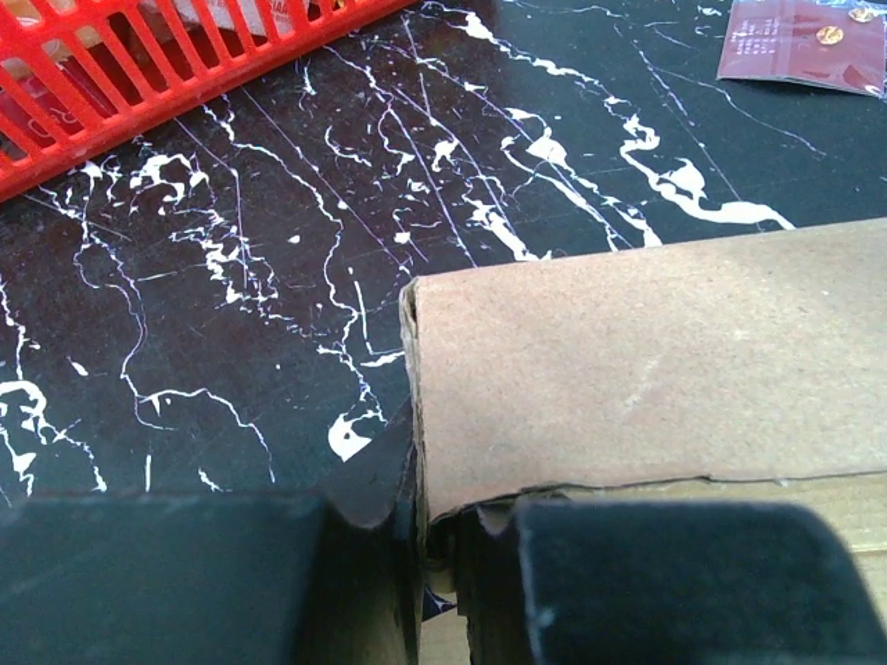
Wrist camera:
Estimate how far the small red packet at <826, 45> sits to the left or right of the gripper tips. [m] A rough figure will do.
Right 0.18 m.
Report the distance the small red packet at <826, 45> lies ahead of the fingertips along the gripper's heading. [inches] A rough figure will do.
Roughly 7 in.
